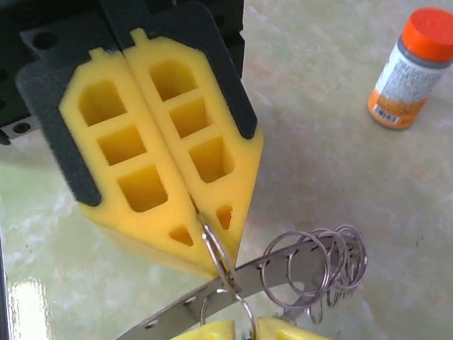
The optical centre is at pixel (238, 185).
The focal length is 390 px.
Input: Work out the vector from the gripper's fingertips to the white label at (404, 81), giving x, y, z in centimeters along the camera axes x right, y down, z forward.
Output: (15.1, -13.2, 26.1)
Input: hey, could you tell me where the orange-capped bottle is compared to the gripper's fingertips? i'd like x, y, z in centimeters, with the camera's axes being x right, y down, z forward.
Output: (16.2, -16.3, 22.6)
